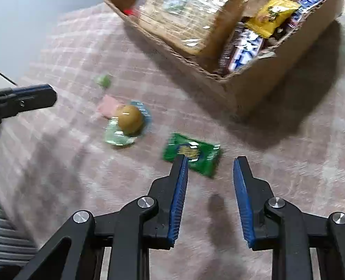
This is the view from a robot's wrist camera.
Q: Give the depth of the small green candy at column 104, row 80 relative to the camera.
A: 265 mm
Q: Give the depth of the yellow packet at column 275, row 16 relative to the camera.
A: 144 mm
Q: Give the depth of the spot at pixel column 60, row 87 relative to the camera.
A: 316 mm
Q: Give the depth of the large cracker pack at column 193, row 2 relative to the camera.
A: 160 mm
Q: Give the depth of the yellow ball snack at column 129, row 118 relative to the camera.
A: 206 mm
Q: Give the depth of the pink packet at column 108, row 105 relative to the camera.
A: 245 mm
